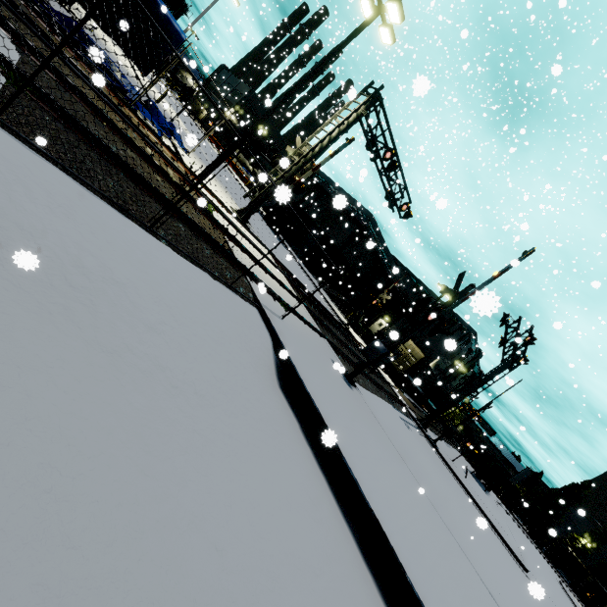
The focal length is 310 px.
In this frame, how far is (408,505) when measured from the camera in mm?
6503

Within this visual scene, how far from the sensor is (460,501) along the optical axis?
1578cm

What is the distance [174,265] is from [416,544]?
621 centimetres

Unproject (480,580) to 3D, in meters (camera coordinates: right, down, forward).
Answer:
(4.20, 6.55, 7.43)

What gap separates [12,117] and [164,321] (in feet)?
10.0

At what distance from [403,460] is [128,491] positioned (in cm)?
872

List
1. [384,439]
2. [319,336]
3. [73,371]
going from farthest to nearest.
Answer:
[319,336], [384,439], [73,371]

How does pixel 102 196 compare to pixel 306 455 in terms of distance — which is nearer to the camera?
pixel 102 196

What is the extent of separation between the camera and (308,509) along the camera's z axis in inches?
165

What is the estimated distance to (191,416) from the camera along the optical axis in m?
3.49

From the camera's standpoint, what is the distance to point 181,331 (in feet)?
13.6

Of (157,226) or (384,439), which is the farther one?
(384,439)

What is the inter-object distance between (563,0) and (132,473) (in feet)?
23.4

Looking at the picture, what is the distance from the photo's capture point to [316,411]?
5.82 meters

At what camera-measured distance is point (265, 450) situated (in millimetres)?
4267

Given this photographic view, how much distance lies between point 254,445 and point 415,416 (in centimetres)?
2462

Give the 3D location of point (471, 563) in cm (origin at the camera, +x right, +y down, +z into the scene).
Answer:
(407, 632, 763)

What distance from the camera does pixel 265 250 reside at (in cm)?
1599

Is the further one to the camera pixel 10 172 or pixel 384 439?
pixel 384 439

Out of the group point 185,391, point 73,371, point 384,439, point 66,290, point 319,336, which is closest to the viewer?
point 73,371

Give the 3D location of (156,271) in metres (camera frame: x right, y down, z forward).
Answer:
(-2.10, -0.46, 4.44)

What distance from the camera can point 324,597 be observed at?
330cm

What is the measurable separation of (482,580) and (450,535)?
40.0 inches
